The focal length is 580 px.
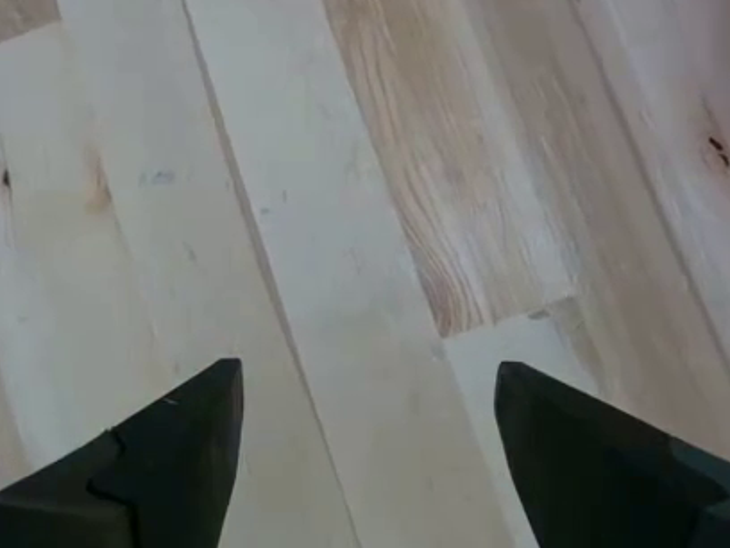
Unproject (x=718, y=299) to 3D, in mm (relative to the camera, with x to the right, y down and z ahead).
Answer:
(107, 8, 185)

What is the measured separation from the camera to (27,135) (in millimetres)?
190

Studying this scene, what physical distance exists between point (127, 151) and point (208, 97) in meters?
0.03

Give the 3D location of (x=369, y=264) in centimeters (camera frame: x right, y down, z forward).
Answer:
(0.1, -0.3, 18.5)

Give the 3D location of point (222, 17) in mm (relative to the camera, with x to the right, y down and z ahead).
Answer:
(-49, -88, 197)

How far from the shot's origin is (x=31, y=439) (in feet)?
0.58

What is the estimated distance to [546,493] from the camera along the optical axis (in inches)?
3.49

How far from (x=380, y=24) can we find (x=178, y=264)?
0.10m

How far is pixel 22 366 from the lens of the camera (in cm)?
17.9

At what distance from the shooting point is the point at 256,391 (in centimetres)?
17.9

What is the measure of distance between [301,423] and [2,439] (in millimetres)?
97

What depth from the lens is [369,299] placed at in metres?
0.18

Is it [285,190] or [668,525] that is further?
[285,190]

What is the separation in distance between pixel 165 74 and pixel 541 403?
0.543ft

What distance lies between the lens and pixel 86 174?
0.19m

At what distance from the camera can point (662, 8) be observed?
19.8cm

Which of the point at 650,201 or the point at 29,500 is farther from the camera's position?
the point at 650,201

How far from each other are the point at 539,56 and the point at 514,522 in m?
0.15

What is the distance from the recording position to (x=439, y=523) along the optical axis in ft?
0.57

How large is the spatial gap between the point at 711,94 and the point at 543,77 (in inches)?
2.07

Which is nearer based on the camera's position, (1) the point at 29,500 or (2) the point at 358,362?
(1) the point at 29,500
